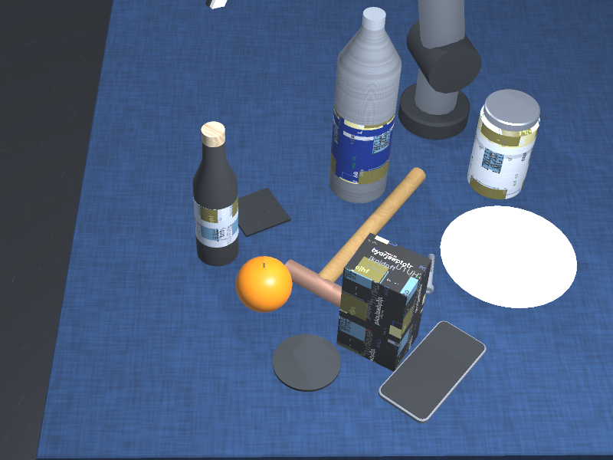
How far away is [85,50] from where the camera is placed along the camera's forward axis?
2.805 meters

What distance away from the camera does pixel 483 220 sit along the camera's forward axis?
1.524 metres

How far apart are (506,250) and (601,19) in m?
0.631

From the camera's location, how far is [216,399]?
1315mm

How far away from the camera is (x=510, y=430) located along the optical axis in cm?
129.9

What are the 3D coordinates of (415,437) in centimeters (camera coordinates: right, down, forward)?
(13.5, 25.7, 128.7)

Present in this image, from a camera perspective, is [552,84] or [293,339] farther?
[552,84]

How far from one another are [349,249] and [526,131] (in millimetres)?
304

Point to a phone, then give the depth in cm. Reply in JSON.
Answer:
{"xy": [432, 372], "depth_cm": 134.5}

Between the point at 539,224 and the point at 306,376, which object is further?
the point at 539,224

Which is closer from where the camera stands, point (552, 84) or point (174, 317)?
point (174, 317)

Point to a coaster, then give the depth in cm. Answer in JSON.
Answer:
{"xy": [306, 363], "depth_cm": 135.3}

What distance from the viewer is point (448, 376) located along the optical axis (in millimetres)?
1342

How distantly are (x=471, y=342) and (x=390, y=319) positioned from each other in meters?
0.156

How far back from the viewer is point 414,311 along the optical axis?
1.314 metres

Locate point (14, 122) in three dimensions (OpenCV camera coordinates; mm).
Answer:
(-732, -270, 2598)

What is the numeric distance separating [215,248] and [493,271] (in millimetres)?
395

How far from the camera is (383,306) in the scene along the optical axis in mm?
1274

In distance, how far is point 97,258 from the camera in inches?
57.76
